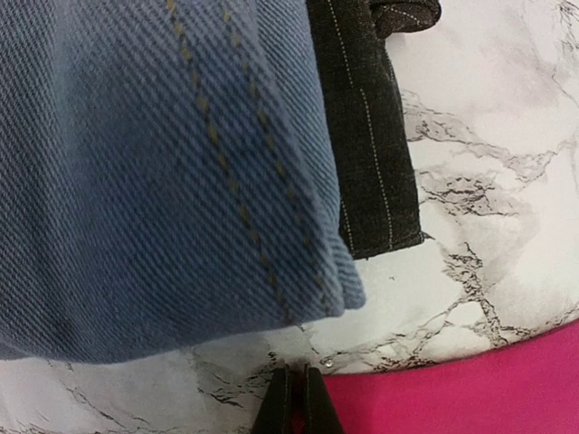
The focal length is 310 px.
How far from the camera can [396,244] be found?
85 millimetres

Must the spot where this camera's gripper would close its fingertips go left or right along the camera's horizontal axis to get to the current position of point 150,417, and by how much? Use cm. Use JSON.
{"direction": "left", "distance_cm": 5.8}

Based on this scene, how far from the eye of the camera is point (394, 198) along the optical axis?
7.9 cm

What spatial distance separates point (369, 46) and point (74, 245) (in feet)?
0.250

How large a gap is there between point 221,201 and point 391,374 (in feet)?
0.318

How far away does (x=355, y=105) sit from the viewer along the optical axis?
72mm

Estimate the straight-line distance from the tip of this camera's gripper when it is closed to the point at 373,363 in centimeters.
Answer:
2.8

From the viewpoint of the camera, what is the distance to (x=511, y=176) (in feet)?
0.331

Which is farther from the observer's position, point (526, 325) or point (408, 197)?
point (526, 325)

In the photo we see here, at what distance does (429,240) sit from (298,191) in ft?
0.246

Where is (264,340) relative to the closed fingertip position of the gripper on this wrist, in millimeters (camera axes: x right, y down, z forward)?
(-11, -14, 3)

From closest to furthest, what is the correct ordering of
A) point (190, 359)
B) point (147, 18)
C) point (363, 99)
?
point (147, 18), point (363, 99), point (190, 359)

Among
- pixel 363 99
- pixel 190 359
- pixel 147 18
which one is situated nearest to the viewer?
pixel 147 18

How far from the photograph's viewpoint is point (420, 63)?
0.313 feet

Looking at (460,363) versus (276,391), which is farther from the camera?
(460,363)

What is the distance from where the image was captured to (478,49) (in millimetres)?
97

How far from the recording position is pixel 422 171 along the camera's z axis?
9.8cm

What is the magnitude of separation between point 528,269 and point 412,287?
6.0cm

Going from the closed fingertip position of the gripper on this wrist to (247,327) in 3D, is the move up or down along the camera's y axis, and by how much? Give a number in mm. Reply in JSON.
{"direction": "up", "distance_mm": 35}

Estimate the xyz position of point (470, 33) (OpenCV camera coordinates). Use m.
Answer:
(0.074, -0.080, 0.097)

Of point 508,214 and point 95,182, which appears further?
point 508,214

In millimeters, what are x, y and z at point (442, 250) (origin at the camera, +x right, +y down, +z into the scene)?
(52, 10, 100)

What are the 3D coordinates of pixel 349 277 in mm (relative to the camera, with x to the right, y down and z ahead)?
(9, 9, 50)

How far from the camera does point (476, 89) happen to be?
0.098m

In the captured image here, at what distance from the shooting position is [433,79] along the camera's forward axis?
0.096 metres

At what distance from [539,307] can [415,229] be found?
90mm
